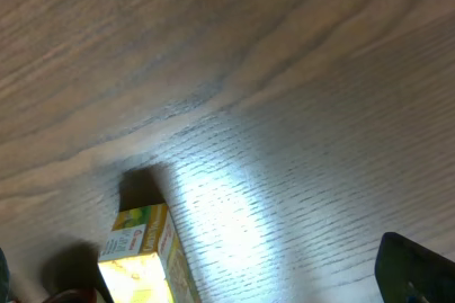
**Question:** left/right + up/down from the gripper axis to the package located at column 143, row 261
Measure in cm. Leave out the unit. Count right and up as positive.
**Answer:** [-2, -8]

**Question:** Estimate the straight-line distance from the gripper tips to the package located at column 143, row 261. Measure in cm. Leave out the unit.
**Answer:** 13

